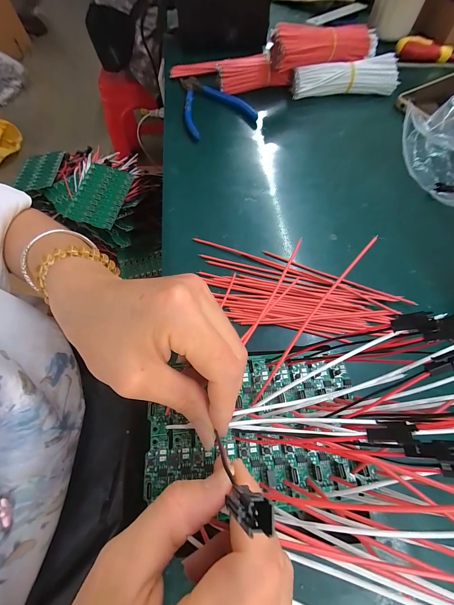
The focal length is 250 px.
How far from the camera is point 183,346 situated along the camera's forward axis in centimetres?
11.2

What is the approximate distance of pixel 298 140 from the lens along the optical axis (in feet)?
1.097

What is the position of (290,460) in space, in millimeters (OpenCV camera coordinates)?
(39, 98, 158)

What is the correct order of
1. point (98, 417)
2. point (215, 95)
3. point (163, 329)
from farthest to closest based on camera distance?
point (215, 95) → point (98, 417) → point (163, 329)

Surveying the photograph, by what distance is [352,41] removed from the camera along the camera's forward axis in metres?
0.348

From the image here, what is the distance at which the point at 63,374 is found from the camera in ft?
0.815

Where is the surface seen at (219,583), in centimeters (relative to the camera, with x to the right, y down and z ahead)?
(-0.2, 8.6, 7.7)

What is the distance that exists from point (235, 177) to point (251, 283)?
0.150 m

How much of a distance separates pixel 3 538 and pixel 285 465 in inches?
8.70

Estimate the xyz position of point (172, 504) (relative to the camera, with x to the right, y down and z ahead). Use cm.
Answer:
(-2.2, 8.2, 10.2)

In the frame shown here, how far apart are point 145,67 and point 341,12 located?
0.782 metres

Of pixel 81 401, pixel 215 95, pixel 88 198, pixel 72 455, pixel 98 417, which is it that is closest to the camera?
pixel 72 455

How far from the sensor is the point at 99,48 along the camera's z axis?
40.16 inches

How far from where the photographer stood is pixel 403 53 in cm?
40.6

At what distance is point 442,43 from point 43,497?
77.7 cm

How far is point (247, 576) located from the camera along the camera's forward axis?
0.078 m

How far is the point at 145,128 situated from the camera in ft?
1.979

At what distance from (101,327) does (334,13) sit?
0.592 m

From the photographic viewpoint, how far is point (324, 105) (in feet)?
1.238

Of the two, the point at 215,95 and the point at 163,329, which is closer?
the point at 163,329

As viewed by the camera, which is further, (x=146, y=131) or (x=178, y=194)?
(x=146, y=131)

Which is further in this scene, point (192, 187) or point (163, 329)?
point (192, 187)

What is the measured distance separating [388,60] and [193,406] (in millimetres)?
503
